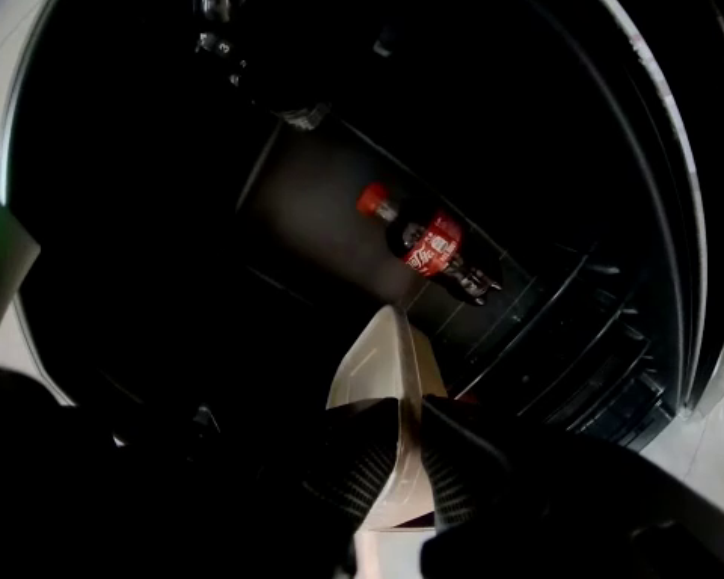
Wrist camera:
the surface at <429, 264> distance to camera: 20 centimeters
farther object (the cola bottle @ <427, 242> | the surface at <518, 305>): the surface at <518, 305>
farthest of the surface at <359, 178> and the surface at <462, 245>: the surface at <359, 178>
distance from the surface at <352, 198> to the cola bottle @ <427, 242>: 21 centimeters
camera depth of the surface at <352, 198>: 36 centimeters
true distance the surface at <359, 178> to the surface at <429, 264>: 22 centimeters
